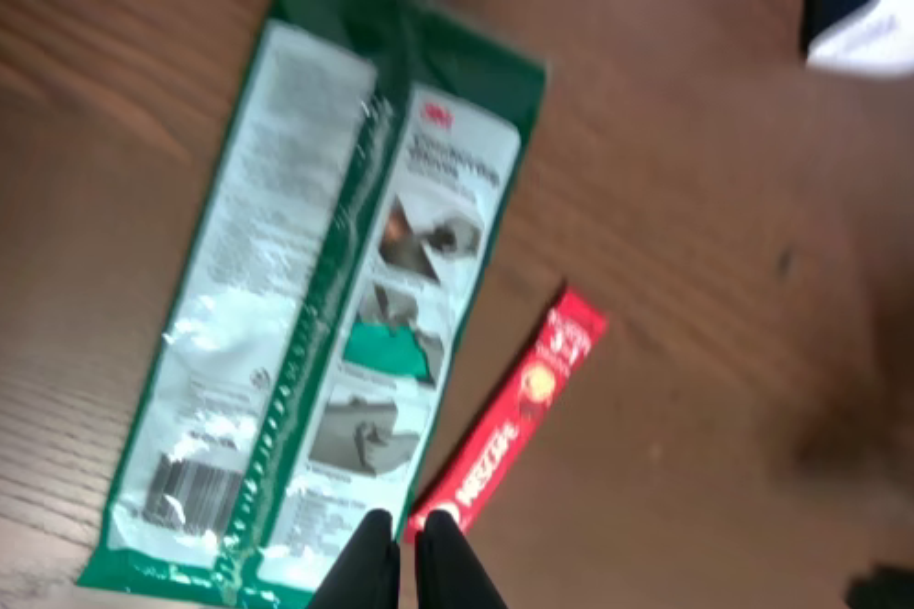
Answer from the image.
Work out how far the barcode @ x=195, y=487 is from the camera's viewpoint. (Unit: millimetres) roughly 261 mm
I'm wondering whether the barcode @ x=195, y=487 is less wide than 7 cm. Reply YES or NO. YES
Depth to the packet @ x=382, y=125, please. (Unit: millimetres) roughly 273 mm
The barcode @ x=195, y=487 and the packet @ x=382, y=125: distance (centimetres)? roughly 18.2 cm
